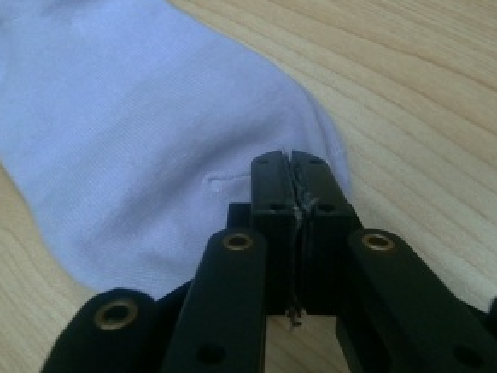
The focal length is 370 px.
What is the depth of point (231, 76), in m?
0.118
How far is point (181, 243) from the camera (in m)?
0.096
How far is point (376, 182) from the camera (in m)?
0.115
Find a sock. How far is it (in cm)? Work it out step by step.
Location: (125, 108)
Endpoints: (12, 178), (190, 19)
Span in pixels = √((190 - 12)² + (178 - 19)²) = 239 px
Physical span ≈ 8.2 cm
Distance = focal length · physical span / span in pixels = 370 · 8.2 / 239 = 12.7 cm
